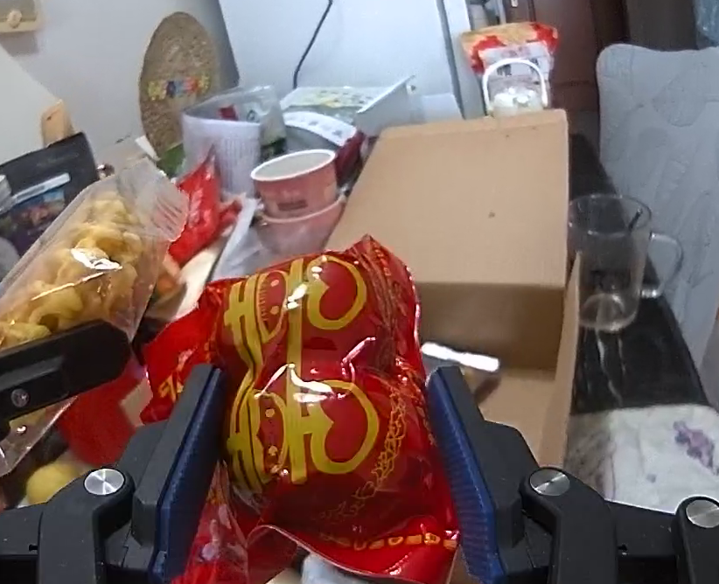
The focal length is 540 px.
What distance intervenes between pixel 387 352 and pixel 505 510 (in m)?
0.05

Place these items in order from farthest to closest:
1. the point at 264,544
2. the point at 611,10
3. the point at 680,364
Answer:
the point at 611,10 > the point at 680,364 > the point at 264,544

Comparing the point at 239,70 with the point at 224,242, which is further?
the point at 239,70

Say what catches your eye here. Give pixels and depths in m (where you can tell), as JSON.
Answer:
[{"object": "open cardboard box", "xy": [479, 231], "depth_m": 0.467}, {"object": "waffle packet", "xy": [77, 274], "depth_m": 0.138}, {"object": "glass mug", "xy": [610, 266]}]

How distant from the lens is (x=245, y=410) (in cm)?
10.0

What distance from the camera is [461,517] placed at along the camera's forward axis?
0.281 ft

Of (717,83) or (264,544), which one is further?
(717,83)

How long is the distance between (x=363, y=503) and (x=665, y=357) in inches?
16.75

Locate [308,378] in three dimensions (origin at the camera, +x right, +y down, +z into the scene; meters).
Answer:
(-0.010, 0.017, 0.101)

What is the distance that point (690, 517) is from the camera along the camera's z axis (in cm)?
6.7

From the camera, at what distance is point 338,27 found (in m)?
0.97

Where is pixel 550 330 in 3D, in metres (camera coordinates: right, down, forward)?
(0.156, 0.033, 0.422)

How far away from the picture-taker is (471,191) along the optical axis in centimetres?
50.2

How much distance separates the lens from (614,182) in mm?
773

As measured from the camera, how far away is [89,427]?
1.372 ft

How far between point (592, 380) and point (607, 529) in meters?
0.40

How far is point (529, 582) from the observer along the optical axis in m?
0.07

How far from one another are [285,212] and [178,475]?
17.89 inches
